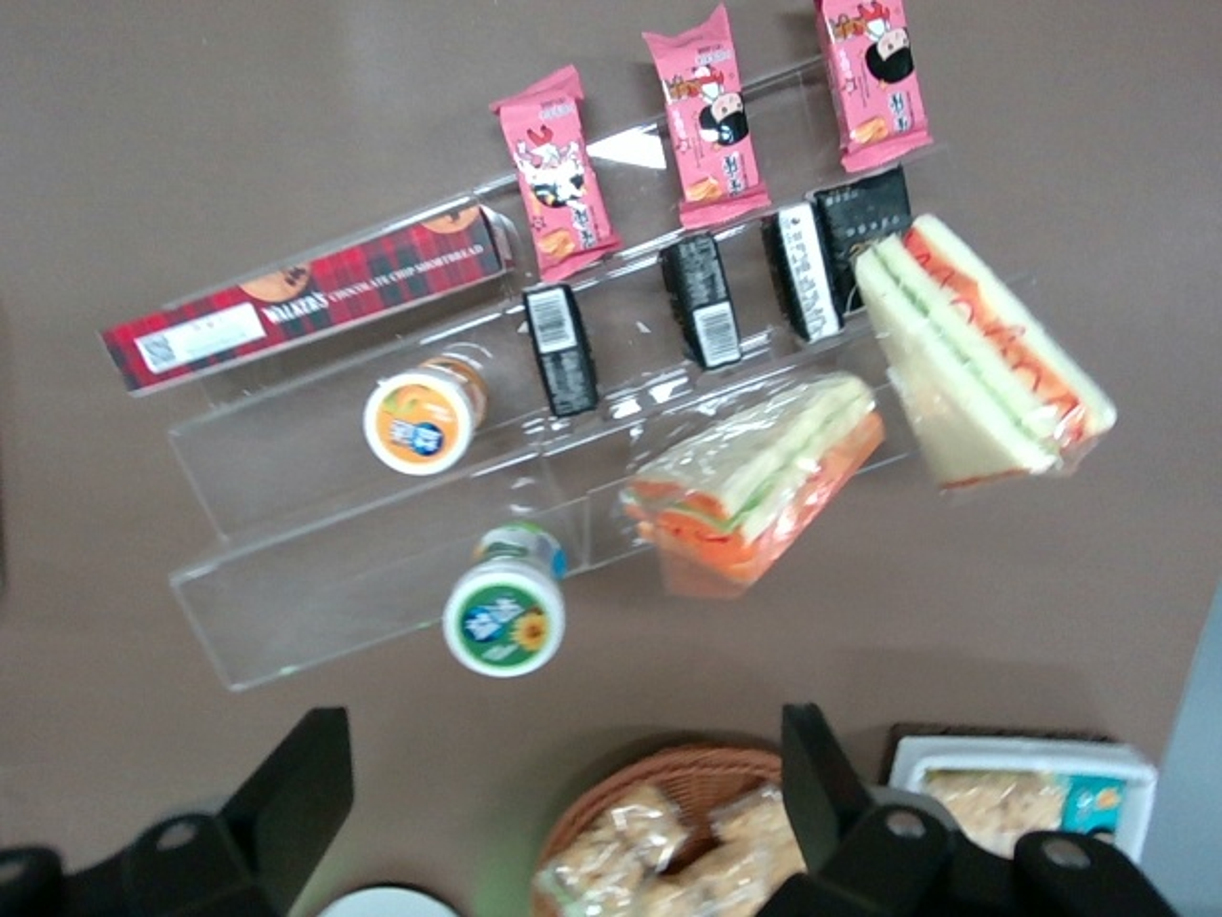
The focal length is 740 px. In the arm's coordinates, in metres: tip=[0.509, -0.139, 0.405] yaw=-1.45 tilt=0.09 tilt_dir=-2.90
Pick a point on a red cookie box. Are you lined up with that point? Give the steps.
Red cookie box: pixel (413, 262)
Going straight down, the gripper lands at: (600, 433)
Gap right in the image: about -0.104 m
Gap up in the image: about 0.108 m
Image right, in the arm's axes = (cos(yaw), sin(yaw)) = (cos(-1.45), sin(-1.45)) = (0.121, -0.993)
Image up, in the arm's axes = (-sin(yaw), cos(yaw)) = (0.993, 0.121)
Move = gap right * image right + gap up * image up = -0.104 * (0.121, -0.993) + 0.108 * (0.993, 0.121) = (0.095, 0.116) m
Goal = tip + move = (0.509, -0.139) + (0.095, 0.116) = (0.604, -0.023) m
Length of the move = sqrt(0.095^2 + 0.116^2) = 0.150 m
Lined up (within 0.02 m)? 0.150 >= 0.02, so no
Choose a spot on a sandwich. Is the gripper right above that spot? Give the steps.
Sandwich: pixel (999, 405)
Going straight down, the gripper lands at: (600, 433)
Gap right in the image: about 0.180 m
Gap up in the image: about 0.035 m
Image right, in the arm's axes = (cos(yaw), sin(yaw)) = (cos(-1.45), sin(-1.45)) = (0.121, -0.993)
Image up, in the arm's axes = (-sin(yaw), cos(yaw)) = (0.993, 0.121)
Move = gap right * image right + gap up * image up = 0.180 * (0.121, -0.993) + 0.035 * (0.993, 0.121) = (0.057, -0.175) m
Goal = tip + move = (0.509, -0.139) + (0.057, -0.175) = (0.566, -0.314) m
Length of the move = sqrt(0.057^2 + (-0.175)^2) = 0.184 m
Lined up (within 0.02 m)? 0.184 >= 0.02, so no
